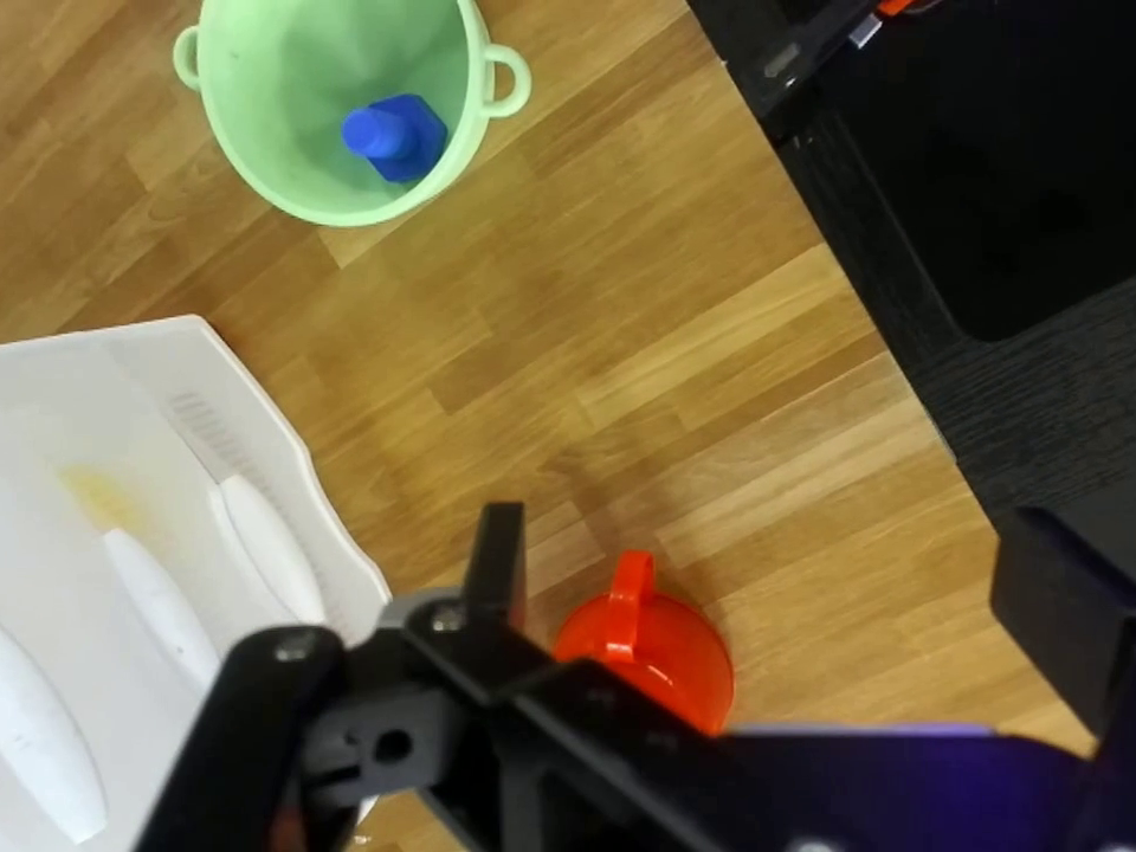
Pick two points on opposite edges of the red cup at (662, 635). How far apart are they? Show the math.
Actual span ≈ 9.4 cm
Edges: (591, 599), (734, 671)
Span in the image = √((734 − 591)² + (671 − 599)²) = 160 px
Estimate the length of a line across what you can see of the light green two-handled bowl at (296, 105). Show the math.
Actual span ≈ 16.3 cm
Edges: (206, 114), (514, 114)
Span in the image = 514 − 206 = 308 px
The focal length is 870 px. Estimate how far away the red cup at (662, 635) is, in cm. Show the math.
Depth = focal length × actual span ÷ span in the image = 870 × 9.4 ÷ 160 = 51.1 cm
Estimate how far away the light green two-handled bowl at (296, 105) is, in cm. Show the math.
Depth = focal length × actual span ÷ span in the image = 870 × 16.3 ÷ 308 = 46.0 cm
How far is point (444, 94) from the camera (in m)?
0.487
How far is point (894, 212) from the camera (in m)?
0.446
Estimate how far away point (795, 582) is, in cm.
51.7
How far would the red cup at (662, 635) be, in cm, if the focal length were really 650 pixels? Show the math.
Depth = focal length × actual span ÷ span in the image = 650 × 9.4 ÷ 160 = 38.2 cm
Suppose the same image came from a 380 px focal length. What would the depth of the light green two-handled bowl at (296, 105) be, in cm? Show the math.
Depth = focal length × actual span ÷ span in the image = 380 × 16.3 ÷ 308 = 20.1 cm
